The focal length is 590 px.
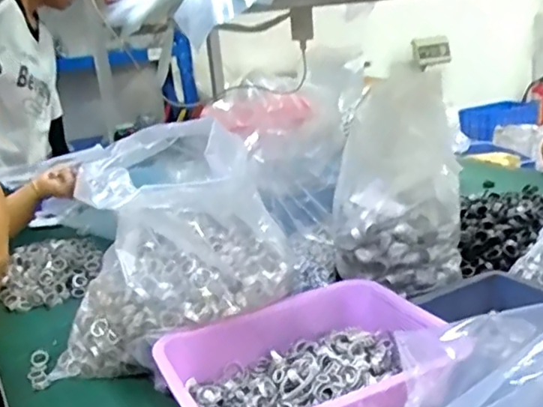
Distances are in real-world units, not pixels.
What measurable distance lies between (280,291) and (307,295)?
0.130 feet

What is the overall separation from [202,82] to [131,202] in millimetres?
2315

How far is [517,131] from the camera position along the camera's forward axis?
2183 mm

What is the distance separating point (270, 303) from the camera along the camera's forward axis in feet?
2.332

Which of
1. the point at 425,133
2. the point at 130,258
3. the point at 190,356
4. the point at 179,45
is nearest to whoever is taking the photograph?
the point at 190,356

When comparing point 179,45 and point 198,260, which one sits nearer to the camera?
point 198,260

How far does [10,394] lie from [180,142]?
1.307 ft

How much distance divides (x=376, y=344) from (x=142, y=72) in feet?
6.982

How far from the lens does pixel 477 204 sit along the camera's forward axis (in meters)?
1.037

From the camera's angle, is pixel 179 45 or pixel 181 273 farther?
pixel 179 45

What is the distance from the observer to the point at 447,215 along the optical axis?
0.813 meters

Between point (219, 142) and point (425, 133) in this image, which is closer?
point (219, 142)

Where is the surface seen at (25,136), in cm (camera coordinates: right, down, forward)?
(-68.1, -18.7, 164.3)

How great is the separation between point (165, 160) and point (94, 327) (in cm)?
25.9

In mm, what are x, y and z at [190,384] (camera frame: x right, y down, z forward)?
(-92, 206, 670)

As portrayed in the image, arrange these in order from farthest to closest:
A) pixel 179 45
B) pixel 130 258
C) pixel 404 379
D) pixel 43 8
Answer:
pixel 179 45 > pixel 43 8 > pixel 130 258 > pixel 404 379

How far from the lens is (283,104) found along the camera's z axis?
155.7 centimetres

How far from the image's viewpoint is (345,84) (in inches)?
66.53

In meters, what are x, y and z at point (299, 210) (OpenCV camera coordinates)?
(0.048, 0.013, 1.009)

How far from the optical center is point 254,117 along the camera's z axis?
155.6 cm

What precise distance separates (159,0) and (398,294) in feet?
2.123

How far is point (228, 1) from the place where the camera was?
886mm

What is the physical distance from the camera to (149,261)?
29.15 inches
